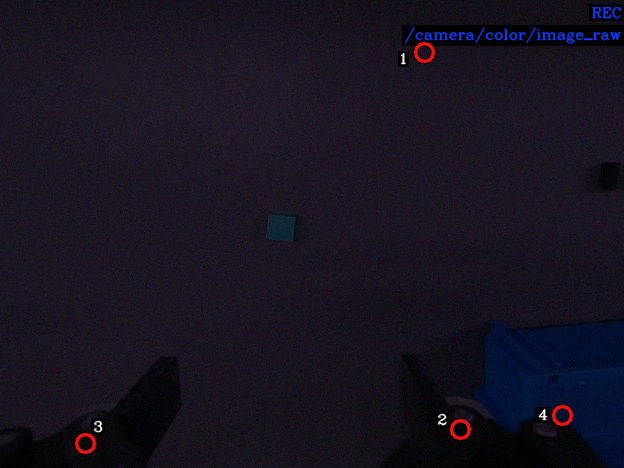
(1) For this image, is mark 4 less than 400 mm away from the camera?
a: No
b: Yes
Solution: a
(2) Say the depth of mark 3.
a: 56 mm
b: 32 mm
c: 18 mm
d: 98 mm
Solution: d
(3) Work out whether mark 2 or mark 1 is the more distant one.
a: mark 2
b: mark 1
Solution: b
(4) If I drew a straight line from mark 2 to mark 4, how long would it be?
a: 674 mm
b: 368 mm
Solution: a
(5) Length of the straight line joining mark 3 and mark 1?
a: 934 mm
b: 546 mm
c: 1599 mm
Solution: b
